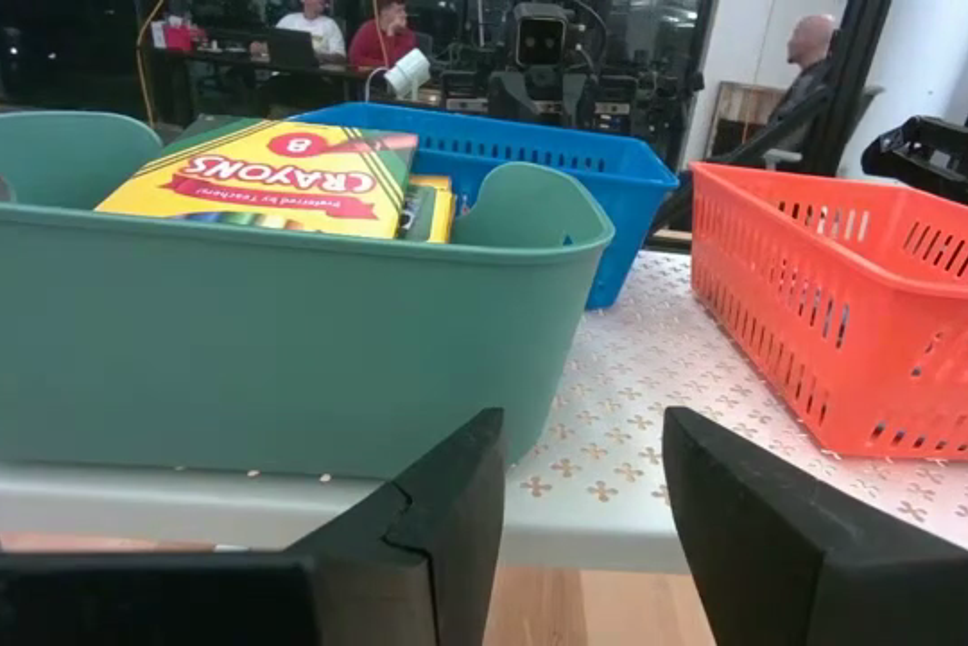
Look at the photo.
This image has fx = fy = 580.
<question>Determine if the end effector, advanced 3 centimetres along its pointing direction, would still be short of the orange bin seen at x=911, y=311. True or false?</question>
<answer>true</answer>
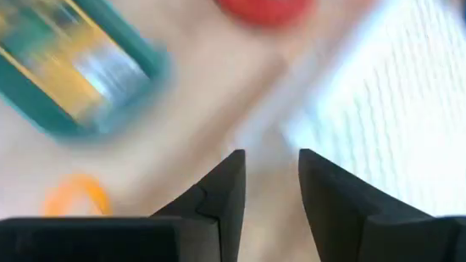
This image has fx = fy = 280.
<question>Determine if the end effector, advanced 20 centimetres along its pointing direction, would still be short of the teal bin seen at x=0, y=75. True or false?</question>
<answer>false</answer>
